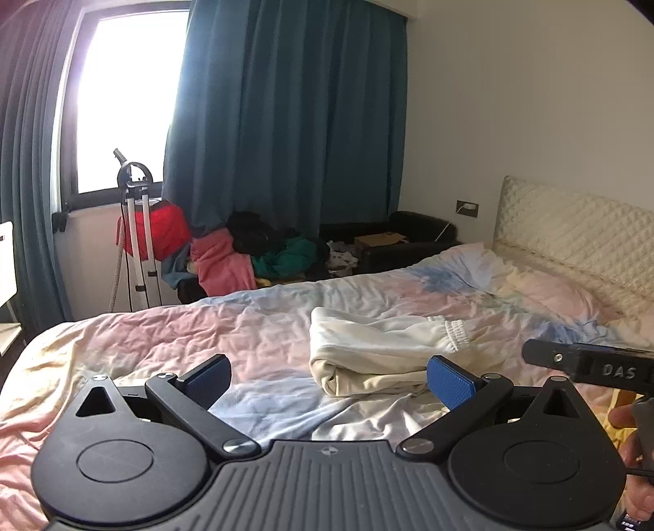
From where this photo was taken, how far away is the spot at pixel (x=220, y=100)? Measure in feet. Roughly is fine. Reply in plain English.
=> Relative to the camera, the spot at pixel (x=220, y=100) sits at a depth of 5ft.
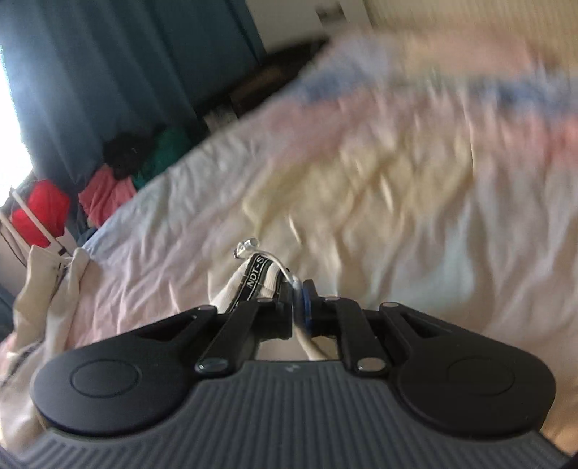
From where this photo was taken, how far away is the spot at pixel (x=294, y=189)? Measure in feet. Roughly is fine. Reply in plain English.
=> Relative to the camera, the spot at pixel (x=294, y=189) sits at a depth of 1ft.
